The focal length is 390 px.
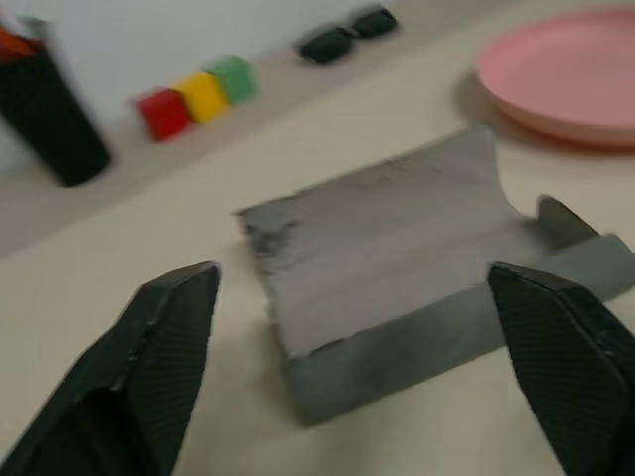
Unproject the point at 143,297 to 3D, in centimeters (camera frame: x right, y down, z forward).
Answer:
(-3.3, 1.1, 7.2)

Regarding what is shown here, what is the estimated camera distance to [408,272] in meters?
0.217

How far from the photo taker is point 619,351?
0.061m

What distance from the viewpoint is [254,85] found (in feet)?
1.560

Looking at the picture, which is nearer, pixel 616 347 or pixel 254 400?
pixel 616 347

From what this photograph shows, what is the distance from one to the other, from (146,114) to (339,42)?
251mm

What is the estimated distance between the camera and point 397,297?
0.207 meters

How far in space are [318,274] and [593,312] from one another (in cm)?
16.8

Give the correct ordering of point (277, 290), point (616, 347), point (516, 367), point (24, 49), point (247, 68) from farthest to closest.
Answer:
point (247, 68), point (24, 49), point (277, 290), point (516, 367), point (616, 347)

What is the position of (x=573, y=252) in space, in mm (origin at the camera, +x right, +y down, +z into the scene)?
(108, 5, 163)

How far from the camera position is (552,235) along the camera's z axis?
0.665 feet

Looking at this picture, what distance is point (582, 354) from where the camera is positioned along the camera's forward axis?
0.065 metres

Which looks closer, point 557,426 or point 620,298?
point 557,426

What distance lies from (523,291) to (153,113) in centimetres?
43.0

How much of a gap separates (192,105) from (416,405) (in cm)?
39.9

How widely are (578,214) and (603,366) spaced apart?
0.194 metres

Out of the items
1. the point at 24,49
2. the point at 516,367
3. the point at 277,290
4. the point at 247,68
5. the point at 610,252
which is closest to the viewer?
the point at 516,367

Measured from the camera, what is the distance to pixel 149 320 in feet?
0.215

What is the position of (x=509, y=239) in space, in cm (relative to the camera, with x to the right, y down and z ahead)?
(10.7, -0.1, 21.6)

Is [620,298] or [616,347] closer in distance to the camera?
[616,347]

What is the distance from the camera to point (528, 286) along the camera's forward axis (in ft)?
0.271

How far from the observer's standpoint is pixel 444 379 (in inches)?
6.65

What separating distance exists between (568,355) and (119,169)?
448 millimetres
